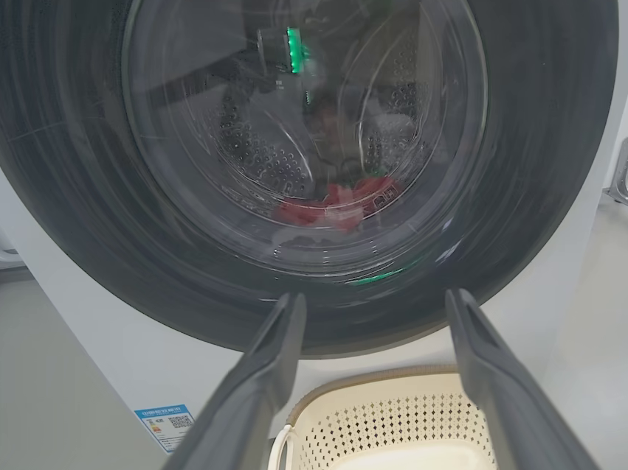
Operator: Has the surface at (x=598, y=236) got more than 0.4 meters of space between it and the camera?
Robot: Yes.
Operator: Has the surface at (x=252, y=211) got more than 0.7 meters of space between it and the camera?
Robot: No.
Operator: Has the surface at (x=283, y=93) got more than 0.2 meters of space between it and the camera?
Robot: Yes.
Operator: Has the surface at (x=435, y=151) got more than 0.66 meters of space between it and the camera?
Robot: No.
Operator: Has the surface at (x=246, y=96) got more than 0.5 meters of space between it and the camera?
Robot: No.
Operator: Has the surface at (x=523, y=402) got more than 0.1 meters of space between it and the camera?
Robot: No.
